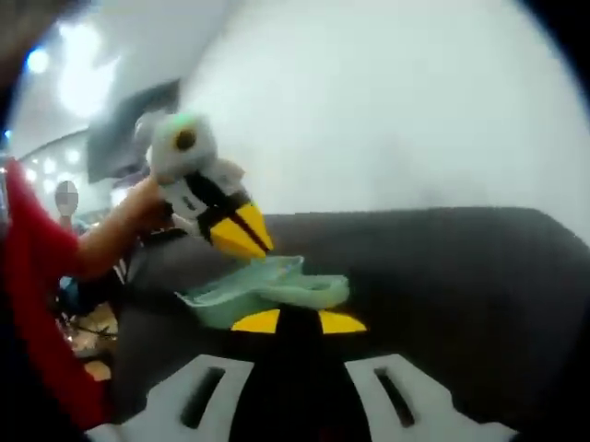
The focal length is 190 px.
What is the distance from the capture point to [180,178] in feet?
0.548

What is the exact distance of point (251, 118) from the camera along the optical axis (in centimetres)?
97.3

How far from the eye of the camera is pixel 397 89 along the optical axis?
1.479 ft

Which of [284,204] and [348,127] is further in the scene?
[284,204]

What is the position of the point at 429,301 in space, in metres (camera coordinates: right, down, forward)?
(0.127, 0.077, 0.145)

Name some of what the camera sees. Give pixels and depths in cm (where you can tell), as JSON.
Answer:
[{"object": "dark tabletop", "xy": [442, 276], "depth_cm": 17.6}, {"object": "green dustpan", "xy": [267, 287]}]

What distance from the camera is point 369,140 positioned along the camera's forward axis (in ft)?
1.912

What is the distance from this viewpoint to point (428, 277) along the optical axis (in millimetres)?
186

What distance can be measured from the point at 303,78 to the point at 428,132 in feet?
1.827

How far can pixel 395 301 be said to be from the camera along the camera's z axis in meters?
0.164

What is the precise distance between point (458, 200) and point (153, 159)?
0.672 meters

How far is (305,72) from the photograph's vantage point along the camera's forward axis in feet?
2.147

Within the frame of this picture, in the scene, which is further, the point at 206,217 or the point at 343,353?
the point at 206,217

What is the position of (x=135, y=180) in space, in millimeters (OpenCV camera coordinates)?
(-798, -204, 691)

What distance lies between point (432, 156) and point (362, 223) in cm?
30.4

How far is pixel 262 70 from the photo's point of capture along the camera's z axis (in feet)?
2.682

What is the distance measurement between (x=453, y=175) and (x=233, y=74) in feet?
4.519

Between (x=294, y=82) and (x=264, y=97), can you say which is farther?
(x=264, y=97)
